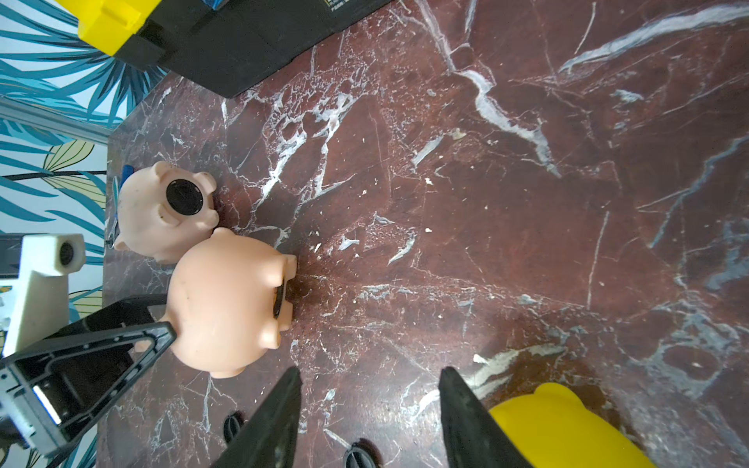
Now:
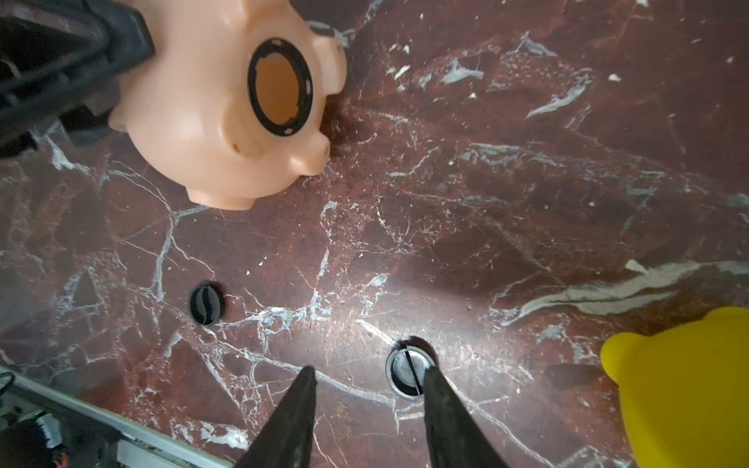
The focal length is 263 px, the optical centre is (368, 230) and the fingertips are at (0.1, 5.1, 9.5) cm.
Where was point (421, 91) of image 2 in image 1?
[329, 257]
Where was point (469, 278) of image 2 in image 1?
[383, 384]
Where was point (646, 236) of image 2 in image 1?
[478, 335]
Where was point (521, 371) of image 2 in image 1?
[433, 458]
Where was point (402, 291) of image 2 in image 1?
[345, 401]
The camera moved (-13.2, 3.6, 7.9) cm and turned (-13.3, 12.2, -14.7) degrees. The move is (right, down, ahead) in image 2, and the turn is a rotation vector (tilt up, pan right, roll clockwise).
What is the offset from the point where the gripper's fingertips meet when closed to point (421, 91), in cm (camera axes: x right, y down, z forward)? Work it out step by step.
Match in image 1: (329, 257)
Lens distortion: small
Without the rotation = (329, 257) rotated by (13.3, -12.2, 14.7) degrees = (271, 177)
Parallax in x = 271 - 421 = -150 px
Pixels from centre = 271 - 368 = -97 px
Depth = (focal length × move right - pixels from centre × move ahead) / parallax = (263 × (-13.2) - (-97) × 7.9) / (-150) = (-3471.6 - (-766.3)) / (-150) = -2705.3 / (-150) = 18.0 cm
Right of the camera ≈ 3.7 cm
Down from the camera ≈ -8.9 cm
From the fingertips = (right, down, depth) - fingertips = (3.7, -8.9, 18.0) - (0.1, 5.1, 9.5) = (3.6, -14.0, 8.5) cm
If I closed now, would that point be between the fingertips? no
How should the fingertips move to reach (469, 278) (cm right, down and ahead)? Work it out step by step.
Match in image 1: (383, 384)
Lens distortion: small
Without the rotation = (383, 384) rotated by (13.3, -12.2, 14.7) degrees = (299, 306)
Parallax in x = 299 - 469 = -170 px
Pixels from centre = 299 - 368 = -69 px
Depth = (focal length × move right - pixels from centre × move ahead) / parallax = (263 × (-13.2) - (-69) × 7.9) / (-170) = (-3471.6 - (-545.1)) / (-170) = -2926.5 / (-170) = 17.2 cm
Right of the camera ≈ 6.7 cm
Down from the camera ≈ 2.9 cm
From the fingertips = (right, down, depth) - fingertips = (6.7, 2.9, 17.2) - (0.1, 5.1, 9.5) = (6.6, -2.2, 7.7) cm
If I closed now, would that point be between the fingertips? no
